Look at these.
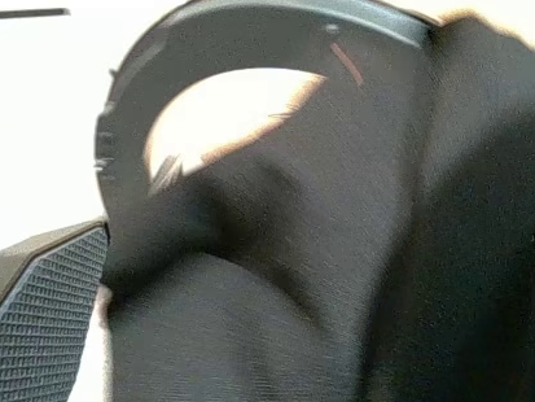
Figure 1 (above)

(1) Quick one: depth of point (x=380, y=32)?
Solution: 334 mm.
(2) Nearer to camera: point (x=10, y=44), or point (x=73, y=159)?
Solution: Point (x=73, y=159).
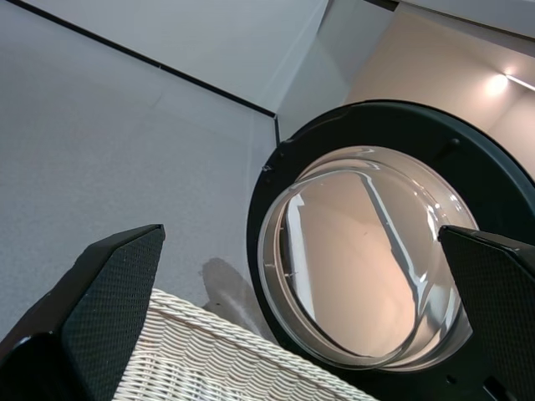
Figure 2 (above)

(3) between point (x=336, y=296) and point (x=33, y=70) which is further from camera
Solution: Point (x=33, y=70).
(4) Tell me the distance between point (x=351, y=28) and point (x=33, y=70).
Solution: 1063 mm.
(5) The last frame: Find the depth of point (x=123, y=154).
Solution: 953 mm.
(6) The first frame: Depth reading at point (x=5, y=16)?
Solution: 1465 mm.
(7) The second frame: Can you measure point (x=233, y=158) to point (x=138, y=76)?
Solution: 573 mm.
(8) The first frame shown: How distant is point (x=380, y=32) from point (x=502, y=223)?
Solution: 271 mm.
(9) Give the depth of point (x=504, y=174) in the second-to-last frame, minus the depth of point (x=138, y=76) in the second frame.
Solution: -1288 mm.
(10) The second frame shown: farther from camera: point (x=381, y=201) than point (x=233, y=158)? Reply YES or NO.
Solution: NO.
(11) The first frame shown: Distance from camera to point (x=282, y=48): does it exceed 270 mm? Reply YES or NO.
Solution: YES.
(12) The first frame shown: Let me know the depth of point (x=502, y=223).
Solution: 91 mm.
